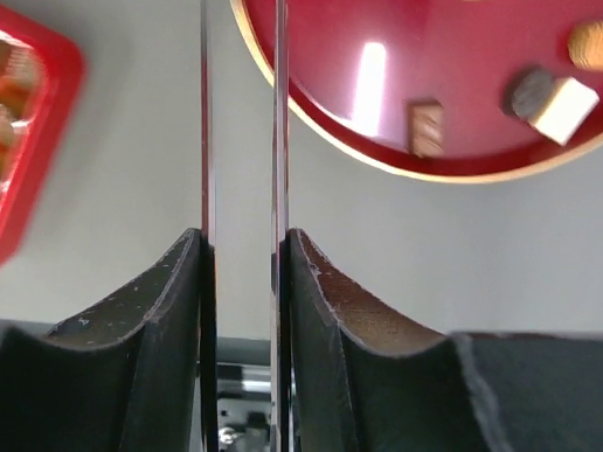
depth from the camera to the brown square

11.7 inches

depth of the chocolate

11.5 inches

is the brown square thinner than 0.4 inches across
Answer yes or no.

No

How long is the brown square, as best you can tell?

1.4 inches

